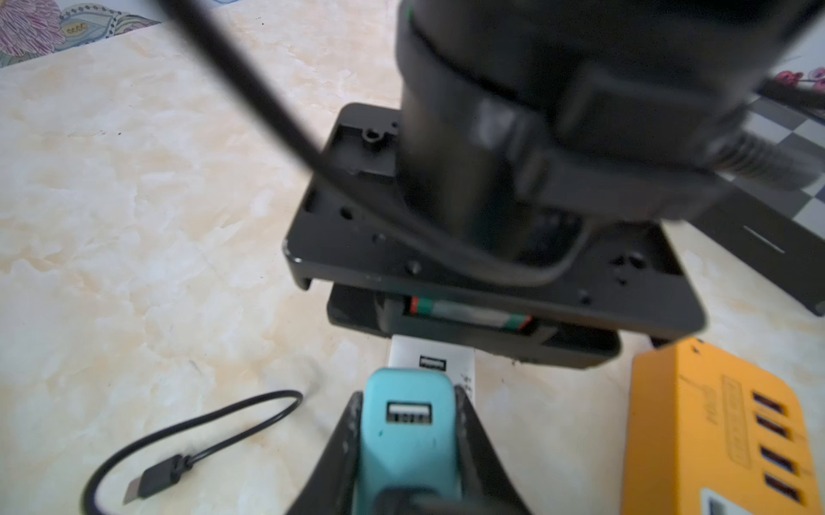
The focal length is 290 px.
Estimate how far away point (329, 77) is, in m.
0.314
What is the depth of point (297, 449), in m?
0.133
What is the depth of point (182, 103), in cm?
27.6
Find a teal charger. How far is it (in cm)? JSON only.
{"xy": [408, 415], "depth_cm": 7.9}
